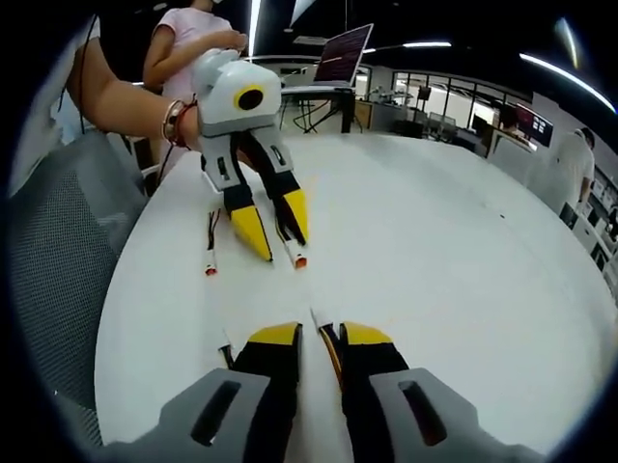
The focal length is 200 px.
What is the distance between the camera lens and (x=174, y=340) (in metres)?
0.106

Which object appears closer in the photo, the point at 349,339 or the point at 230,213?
the point at 349,339

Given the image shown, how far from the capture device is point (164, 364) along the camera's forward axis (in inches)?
3.55

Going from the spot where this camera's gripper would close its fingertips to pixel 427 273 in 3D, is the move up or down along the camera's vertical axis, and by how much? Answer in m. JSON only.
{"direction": "up", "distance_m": 0.020}

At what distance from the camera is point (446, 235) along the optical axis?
0.212 m

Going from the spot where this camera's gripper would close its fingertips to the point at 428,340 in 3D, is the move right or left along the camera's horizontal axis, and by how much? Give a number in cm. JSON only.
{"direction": "right", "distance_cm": 7.0}

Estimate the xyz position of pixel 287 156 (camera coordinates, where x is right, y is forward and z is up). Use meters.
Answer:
(-0.029, 0.192, 0.078)

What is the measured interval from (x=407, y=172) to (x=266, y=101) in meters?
0.310

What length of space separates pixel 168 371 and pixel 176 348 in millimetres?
20

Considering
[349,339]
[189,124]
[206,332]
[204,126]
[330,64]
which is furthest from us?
[330,64]

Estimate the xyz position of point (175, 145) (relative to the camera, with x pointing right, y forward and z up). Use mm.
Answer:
(-179, 194, 114)

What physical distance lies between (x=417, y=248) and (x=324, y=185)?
0.157m

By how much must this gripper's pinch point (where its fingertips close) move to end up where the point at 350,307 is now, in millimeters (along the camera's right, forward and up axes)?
(13, 14, 3)

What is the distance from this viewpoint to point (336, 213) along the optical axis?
0.762ft

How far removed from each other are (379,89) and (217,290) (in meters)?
5.955

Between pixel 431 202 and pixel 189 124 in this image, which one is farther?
pixel 431 202

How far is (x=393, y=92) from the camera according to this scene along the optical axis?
4.158 m

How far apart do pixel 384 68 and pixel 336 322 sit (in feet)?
22.153

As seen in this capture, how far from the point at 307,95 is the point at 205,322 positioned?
583 millimetres

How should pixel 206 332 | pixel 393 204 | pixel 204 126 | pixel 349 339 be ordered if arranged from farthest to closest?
pixel 393 204, pixel 204 126, pixel 206 332, pixel 349 339

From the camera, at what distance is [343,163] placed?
14.29 inches

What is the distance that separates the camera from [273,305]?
0.140 m

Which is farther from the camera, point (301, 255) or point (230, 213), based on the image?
point (301, 255)

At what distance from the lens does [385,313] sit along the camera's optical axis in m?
0.137

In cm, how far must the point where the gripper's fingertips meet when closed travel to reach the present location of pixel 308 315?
1.9

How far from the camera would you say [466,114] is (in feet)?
11.658

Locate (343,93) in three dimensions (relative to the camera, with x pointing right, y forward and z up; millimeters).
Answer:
(74, 464, 395)
